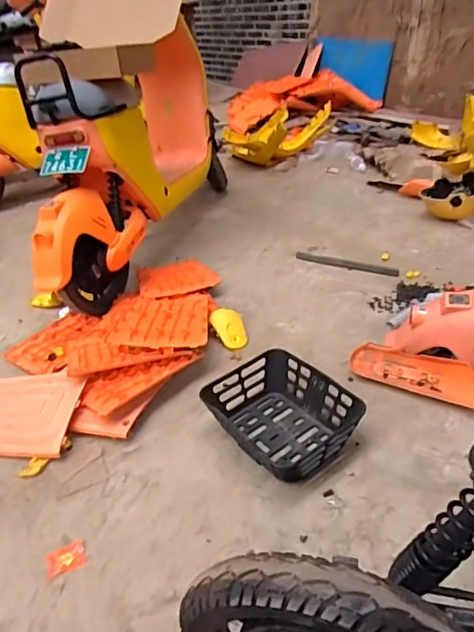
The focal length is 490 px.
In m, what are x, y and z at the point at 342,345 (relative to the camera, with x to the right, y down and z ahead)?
(0.307, 0.087, 1.437)

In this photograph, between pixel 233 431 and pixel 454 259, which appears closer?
pixel 233 431

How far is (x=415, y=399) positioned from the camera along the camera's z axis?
127.1cm

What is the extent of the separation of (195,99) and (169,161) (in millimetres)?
310

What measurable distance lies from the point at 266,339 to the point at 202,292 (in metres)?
0.32

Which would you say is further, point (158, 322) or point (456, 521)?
point (158, 322)

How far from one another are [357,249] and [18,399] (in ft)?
4.39

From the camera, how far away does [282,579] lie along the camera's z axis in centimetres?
50.8

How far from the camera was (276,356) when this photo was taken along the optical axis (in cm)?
129.1

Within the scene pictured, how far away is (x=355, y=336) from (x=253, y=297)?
1.324 ft

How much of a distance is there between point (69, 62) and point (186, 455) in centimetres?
114.8

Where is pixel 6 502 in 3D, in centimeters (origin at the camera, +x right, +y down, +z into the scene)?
(-52.8, 42.6, 113.0)

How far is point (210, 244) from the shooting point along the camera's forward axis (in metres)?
2.12

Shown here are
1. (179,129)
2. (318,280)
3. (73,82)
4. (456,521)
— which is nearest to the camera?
(456,521)

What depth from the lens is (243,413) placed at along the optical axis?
1243 mm

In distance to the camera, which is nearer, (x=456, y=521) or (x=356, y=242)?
(x=456, y=521)

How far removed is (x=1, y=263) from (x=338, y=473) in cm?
169.0

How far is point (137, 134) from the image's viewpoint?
1.69m

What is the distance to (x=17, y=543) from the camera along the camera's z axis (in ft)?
3.40

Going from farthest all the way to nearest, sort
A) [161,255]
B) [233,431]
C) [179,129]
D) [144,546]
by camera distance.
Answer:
[179,129] → [161,255] → [233,431] → [144,546]

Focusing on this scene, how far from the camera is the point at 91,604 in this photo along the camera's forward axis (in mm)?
902

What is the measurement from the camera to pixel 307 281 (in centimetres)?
177.5

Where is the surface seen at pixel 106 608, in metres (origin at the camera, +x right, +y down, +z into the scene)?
(-0.236, 0.529, 0.893)
